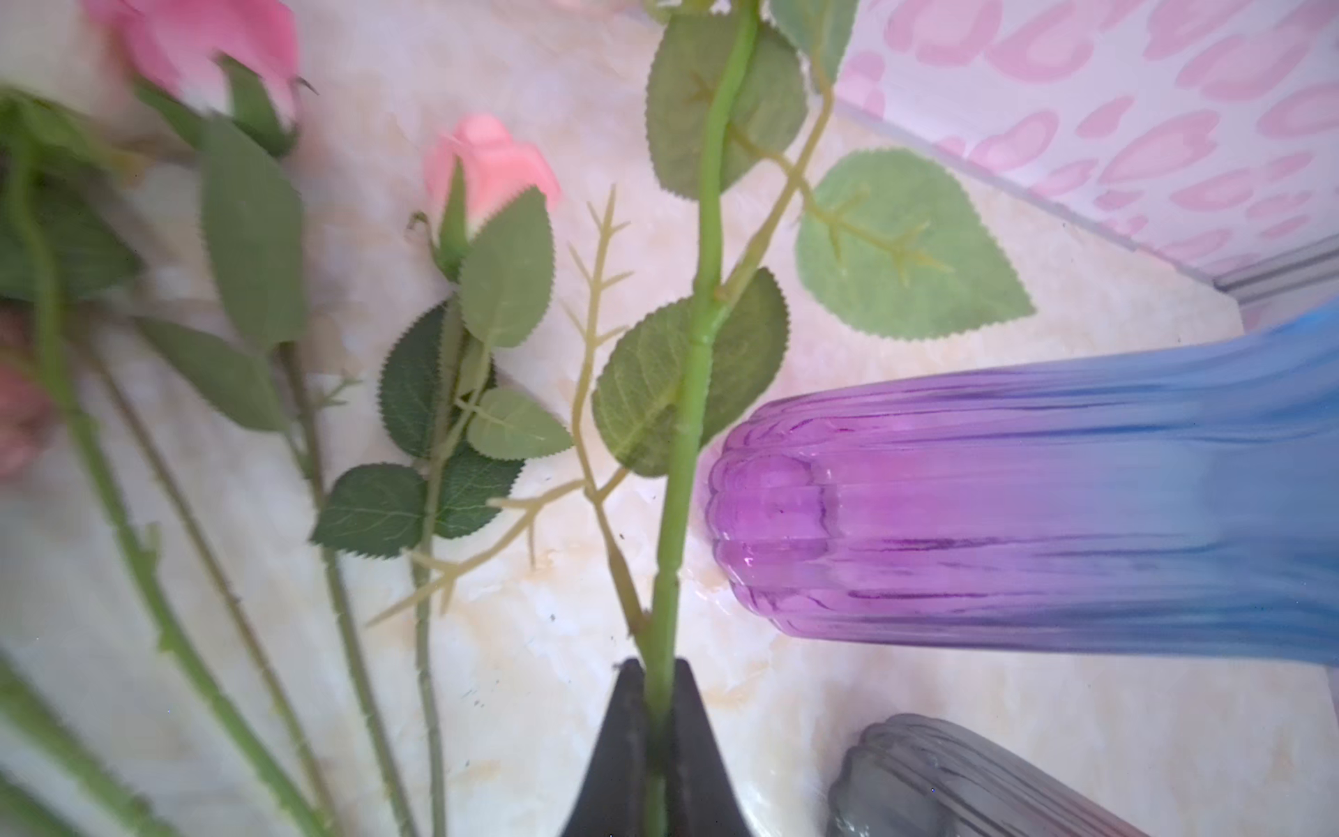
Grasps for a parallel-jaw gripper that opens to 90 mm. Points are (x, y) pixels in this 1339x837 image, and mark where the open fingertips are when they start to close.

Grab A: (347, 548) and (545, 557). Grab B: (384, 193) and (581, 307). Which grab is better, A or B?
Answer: B

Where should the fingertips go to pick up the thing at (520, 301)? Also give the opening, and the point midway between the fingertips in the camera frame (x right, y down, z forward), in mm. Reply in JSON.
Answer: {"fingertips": [[395, 284], [573, 324]], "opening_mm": 72, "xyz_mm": [-70, -44, 198]}

